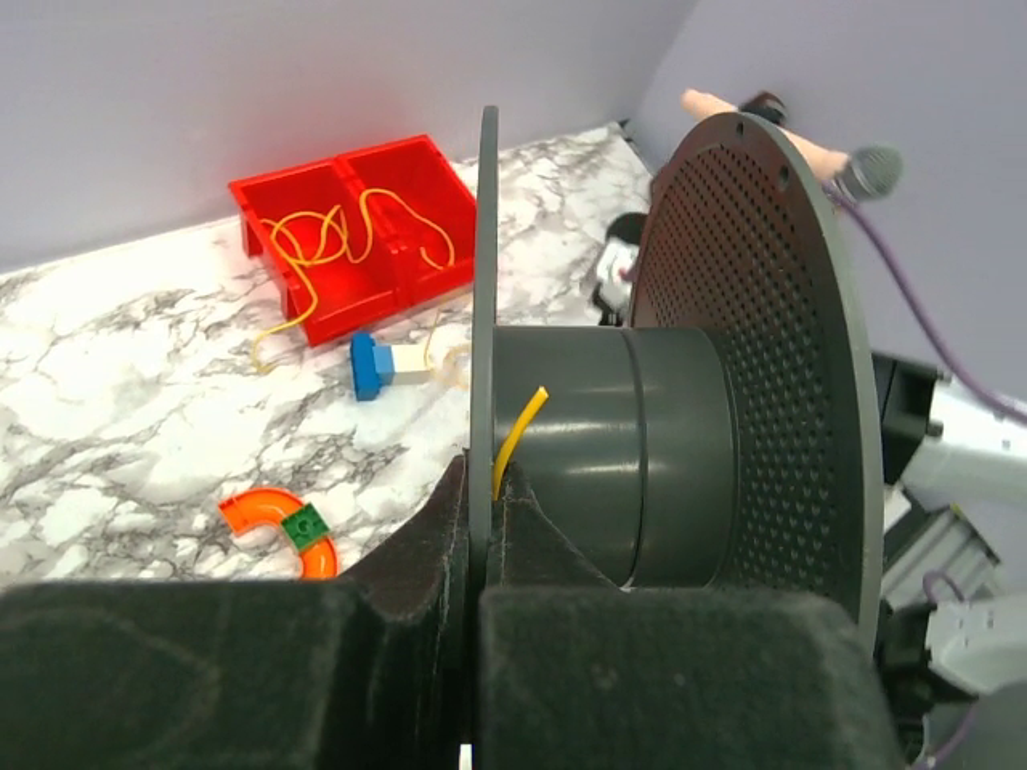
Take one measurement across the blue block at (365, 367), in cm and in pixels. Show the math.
Actual size ≈ 7.1 cm
Opposite edges: (361, 332), (369, 399)
Size in pixels = √((369 - 361)² + (399 - 332)²) = 67 px
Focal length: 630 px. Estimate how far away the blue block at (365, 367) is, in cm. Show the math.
Distance = focal length × actual size / size in pixels = 630 × 7.1 / 67 = 66.8 cm
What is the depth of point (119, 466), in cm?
56.0
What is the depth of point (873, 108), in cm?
73.9
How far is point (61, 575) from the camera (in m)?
0.511
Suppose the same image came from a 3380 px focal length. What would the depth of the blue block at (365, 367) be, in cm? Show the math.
Distance = focal length × actual size / size in pixels = 3380 × 7.1 / 67 = 358.2 cm
